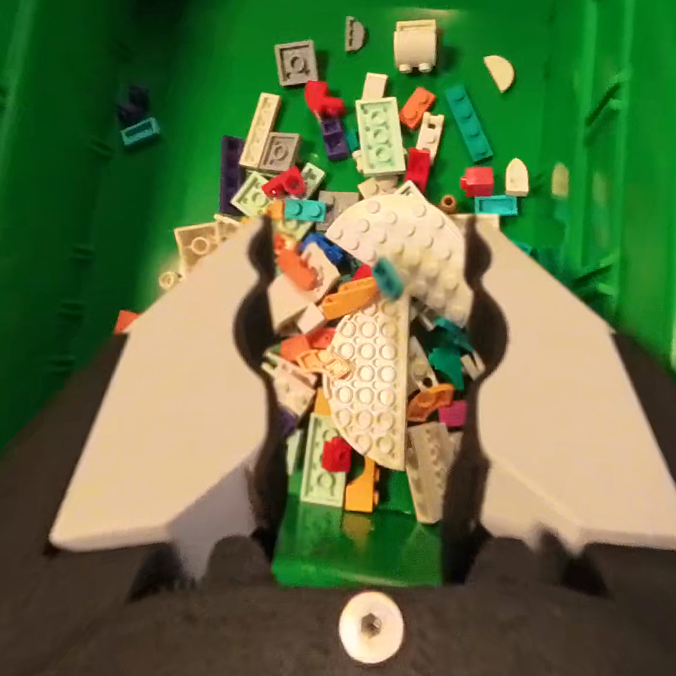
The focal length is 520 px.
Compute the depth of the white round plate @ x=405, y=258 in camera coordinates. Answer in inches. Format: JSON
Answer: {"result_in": 7.4}
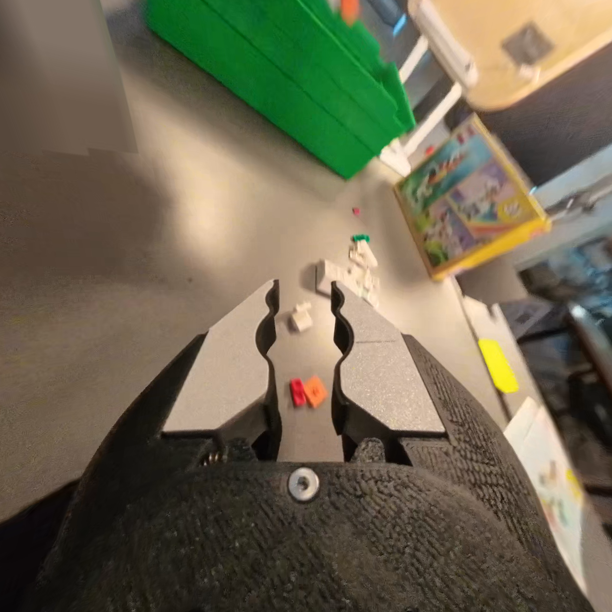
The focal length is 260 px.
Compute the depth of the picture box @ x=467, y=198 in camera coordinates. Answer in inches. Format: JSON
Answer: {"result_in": 14.2}
